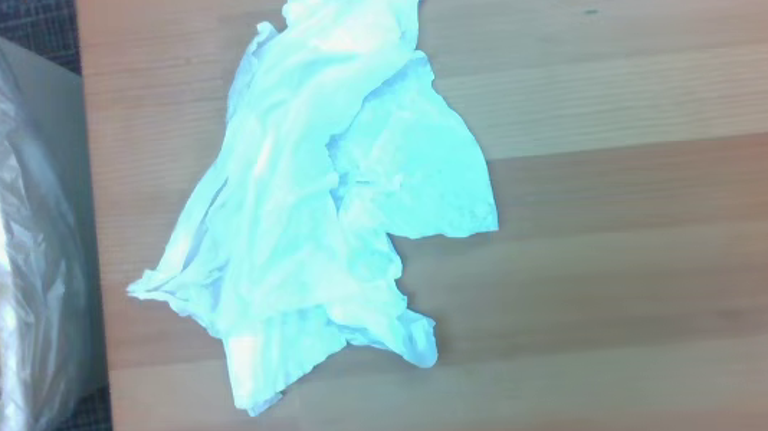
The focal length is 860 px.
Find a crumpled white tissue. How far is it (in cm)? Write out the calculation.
Position in the image: (328, 211)
Endpoints: (241, 408), (418, 49)
Apparent size = sqrt((418 - 241)^2 + (408 - 49)^2) = 400 px
Physical size ≈ 22.9 cm
Depth = focal length * physical size / apparent size = 860 * 22.9 / 400 = 49.2 cm
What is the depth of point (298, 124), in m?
0.48
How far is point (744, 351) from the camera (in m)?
0.50
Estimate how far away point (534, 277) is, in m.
0.50
